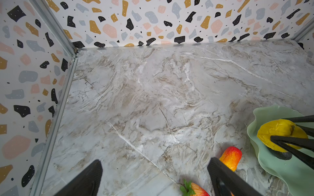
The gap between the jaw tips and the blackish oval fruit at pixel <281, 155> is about 410 mm.
